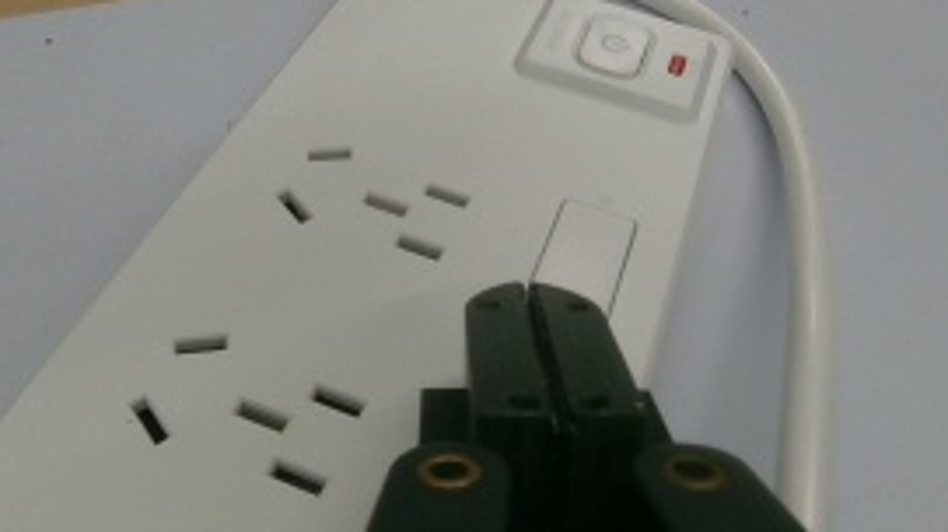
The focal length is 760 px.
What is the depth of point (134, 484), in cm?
10.4
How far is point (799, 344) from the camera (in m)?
0.126
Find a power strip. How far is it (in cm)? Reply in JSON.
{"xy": [236, 348], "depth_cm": 11.7}
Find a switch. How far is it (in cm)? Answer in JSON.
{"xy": [617, 54], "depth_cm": 15.7}
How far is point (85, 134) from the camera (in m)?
0.173
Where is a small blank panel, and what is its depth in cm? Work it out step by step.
Position in the image: (582, 257)
Edges: (547, 242), (624, 268)
Apparent size = sqrt((624 - 547)^2 + (268 - 242)^2) = 81 px
Physical size: about 1.4 cm
Depth = focal length * physical size / apparent size = 760 * 1.4 / 81 = 13.1 cm
